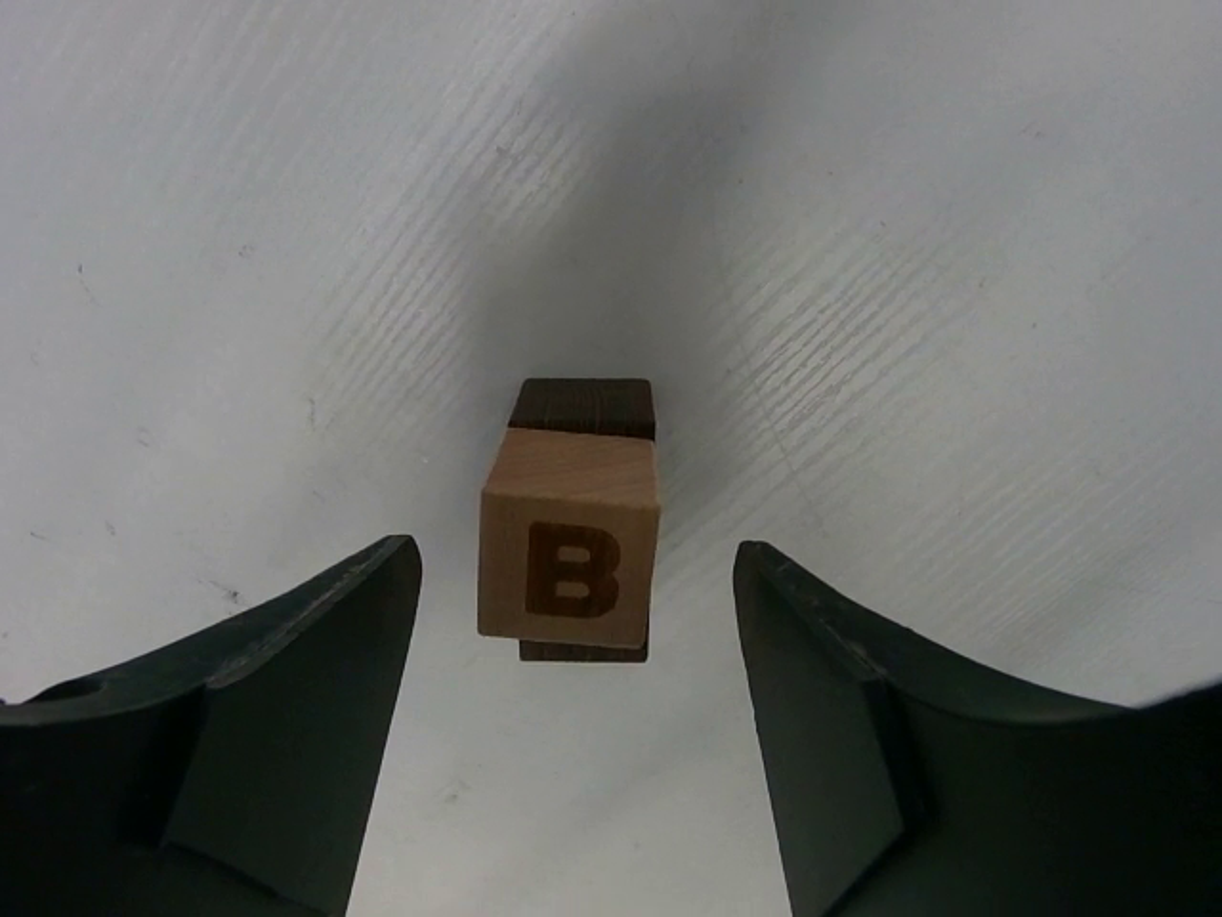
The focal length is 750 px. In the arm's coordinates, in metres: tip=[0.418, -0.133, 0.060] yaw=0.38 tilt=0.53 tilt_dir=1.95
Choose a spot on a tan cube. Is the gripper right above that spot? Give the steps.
Tan cube: pixel (569, 507)
Spot straight below the gripper: (575, 554)
Gap right in the picture ≈ 0.000 m
Gap up in the picture ≈ 0.019 m
Picture right, in the arm's axes = (cos(yaw), sin(yaw)) = (cos(0.38), sin(0.38)) = (0.929, 0.371)
Picture up, in the arm's axes = (-sin(yaw), cos(yaw)) = (-0.371, 0.929)
Move = gap right · picture right + gap up · picture up = 0.000 · (0.929, 0.371) + 0.019 · (-0.371, 0.929) = (-0.007, 0.018) m
New position = tip + move = (0.418, -0.133) + (-0.007, 0.018) = (0.411, -0.115) m
Length of the move = √((-0.007)² + 0.018²) = 0.019 m
Lined up (within 0.02 m)? 0.019 < 0.02, so yes
